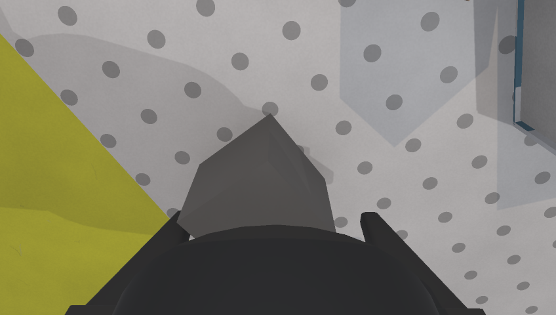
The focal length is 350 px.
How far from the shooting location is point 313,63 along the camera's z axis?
0.127 meters

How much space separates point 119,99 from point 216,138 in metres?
0.039

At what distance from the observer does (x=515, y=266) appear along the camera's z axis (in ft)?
0.573

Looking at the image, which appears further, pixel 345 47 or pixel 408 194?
pixel 408 194

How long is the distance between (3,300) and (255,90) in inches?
7.13

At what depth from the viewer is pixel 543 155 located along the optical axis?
14.5cm

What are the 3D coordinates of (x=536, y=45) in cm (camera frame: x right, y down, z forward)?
(8.5, -3.7, 11.6)

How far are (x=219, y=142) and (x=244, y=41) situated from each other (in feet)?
0.134

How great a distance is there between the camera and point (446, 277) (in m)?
0.179

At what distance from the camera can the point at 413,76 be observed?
0.424 feet

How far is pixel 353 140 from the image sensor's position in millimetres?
142

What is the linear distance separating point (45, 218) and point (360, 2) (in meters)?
0.162

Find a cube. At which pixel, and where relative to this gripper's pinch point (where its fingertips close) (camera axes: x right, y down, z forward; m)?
[257, 186], offset (-0.006, -0.014, -0.024)

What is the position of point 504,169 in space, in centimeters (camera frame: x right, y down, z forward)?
(9.5, 0.5, 14.8)

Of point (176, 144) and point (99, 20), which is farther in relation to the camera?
point (176, 144)

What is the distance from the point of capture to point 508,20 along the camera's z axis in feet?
0.393

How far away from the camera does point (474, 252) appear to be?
0.558ft
